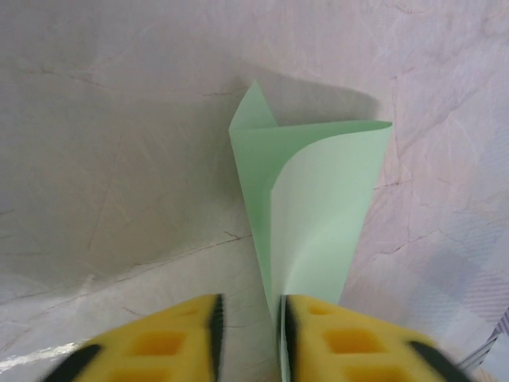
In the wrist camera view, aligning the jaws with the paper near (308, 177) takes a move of 2.0 centimetres to the right and 2.7 centimetres up.
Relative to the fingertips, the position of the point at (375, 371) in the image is lower.
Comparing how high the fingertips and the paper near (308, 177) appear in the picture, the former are lower.
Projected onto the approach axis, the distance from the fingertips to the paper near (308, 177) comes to 3.7 centimetres.
